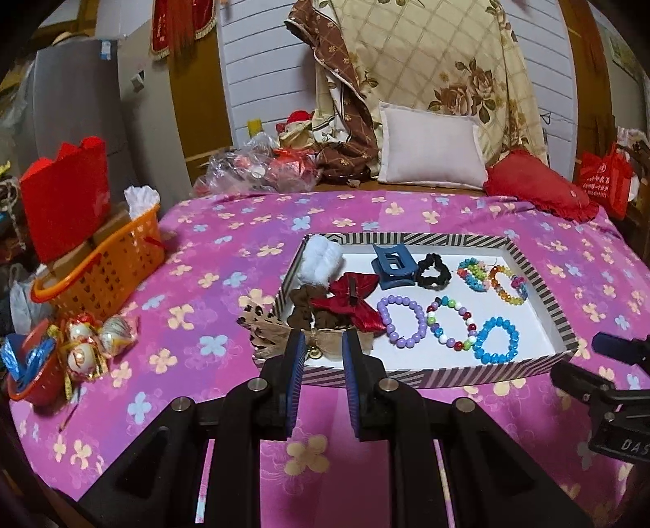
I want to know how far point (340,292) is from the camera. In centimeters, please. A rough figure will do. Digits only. 30
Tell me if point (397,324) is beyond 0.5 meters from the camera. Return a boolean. False
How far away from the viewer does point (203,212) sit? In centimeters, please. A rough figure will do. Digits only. 62
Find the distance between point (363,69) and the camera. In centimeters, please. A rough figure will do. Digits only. 74
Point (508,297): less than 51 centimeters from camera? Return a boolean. True
